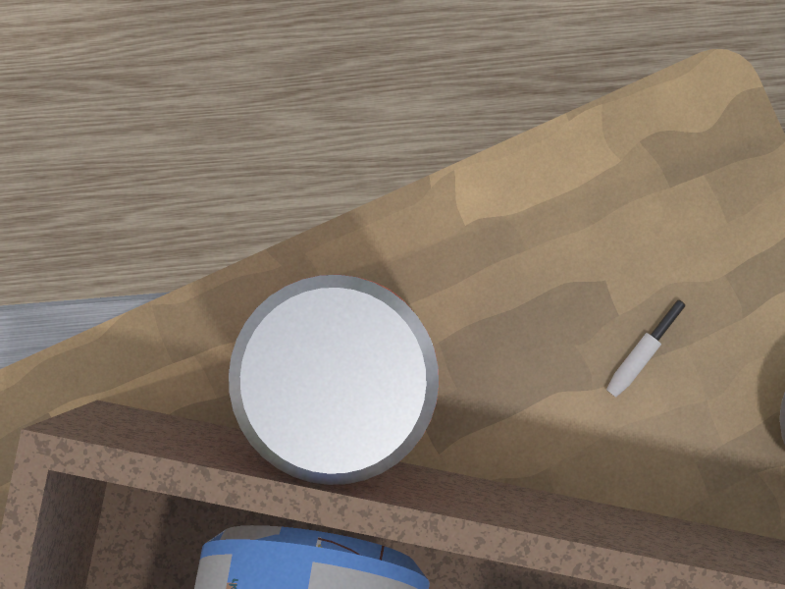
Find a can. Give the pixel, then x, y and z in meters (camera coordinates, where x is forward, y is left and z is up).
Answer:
(334, 379), at (0.466, 0.018, -0.026)

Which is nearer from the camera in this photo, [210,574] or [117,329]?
[210,574]

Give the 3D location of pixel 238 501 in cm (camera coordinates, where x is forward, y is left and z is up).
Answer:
(46.8, 4.8, -6.5)

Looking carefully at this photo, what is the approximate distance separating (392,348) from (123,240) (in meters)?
0.831

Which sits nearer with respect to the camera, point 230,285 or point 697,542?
point 697,542

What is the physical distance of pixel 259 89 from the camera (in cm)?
126.2

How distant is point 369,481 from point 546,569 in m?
0.074

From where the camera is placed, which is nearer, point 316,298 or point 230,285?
point 316,298

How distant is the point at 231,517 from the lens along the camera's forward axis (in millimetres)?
585

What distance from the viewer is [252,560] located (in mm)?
472

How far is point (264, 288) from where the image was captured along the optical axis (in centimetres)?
58.8

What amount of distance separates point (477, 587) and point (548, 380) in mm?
85

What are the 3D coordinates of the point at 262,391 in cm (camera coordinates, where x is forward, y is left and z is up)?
(46.6, 4.0, -3.0)

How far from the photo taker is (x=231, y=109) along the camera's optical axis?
126.2 centimetres

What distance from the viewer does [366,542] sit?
479 mm

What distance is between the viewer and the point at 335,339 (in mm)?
466

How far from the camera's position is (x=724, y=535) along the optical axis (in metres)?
0.564

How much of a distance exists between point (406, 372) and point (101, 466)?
100 mm
